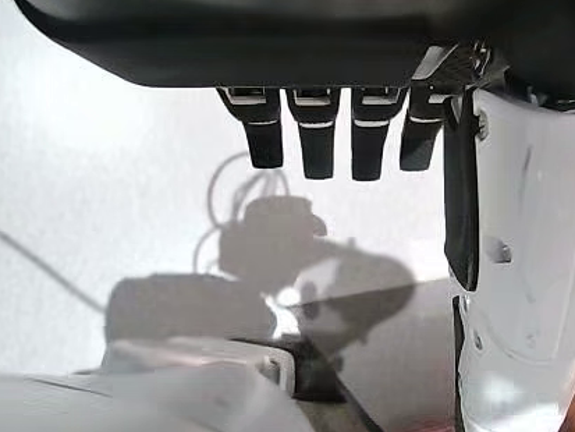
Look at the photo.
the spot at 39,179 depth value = 57.2cm
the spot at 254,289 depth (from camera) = 57.6cm
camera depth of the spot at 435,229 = 61.3cm
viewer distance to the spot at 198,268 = 57.3cm
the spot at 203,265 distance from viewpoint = 57.4cm
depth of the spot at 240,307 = 57.0cm
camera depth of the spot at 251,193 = 59.6cm
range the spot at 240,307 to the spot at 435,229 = 28.2cm
